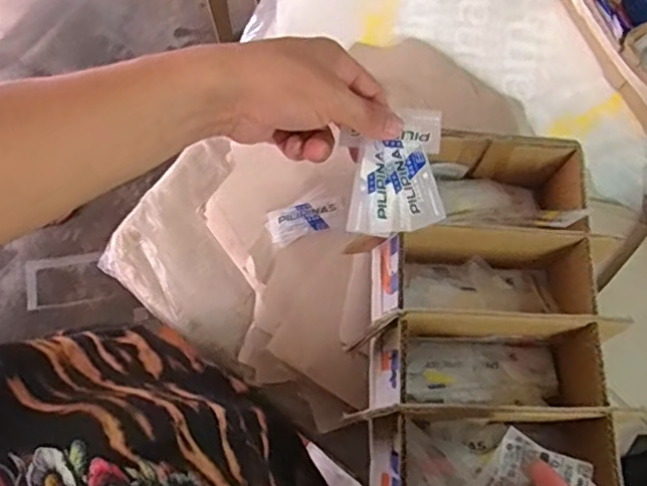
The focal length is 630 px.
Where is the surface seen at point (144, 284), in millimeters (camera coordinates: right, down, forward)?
(-167, 39, 582)

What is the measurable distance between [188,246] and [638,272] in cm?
40.4

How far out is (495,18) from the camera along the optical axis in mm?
625

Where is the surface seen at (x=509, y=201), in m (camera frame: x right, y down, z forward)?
(0.159, -0.036, 0.535)

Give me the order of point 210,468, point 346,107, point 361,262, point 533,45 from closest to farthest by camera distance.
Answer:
point 210,468 < point 346,107 < point 361,262 < point 533,45

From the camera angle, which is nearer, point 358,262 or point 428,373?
point 428,373

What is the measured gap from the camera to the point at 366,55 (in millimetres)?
612

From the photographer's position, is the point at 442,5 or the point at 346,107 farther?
the point at 442,5

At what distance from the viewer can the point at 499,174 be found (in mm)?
544

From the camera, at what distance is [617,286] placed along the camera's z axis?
1.782ft

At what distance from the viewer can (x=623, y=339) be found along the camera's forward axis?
1.784 feet

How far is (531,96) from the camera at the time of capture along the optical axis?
23.96 inches

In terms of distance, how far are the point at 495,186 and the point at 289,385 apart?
0.825 feet

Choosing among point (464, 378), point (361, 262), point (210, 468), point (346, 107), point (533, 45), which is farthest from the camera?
point (533, 45)

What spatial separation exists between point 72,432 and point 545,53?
55.0 cm

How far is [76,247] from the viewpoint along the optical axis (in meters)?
1.349

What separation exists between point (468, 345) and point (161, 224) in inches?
11.71

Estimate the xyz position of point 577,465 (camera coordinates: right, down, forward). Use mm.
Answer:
(151, 132, 371)

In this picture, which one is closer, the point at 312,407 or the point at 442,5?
the point at 312,407

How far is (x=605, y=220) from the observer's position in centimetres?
57.4

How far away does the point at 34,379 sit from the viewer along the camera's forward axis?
0.285m

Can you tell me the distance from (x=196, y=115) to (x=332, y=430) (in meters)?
0.293

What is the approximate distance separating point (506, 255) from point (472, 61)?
0.224 m
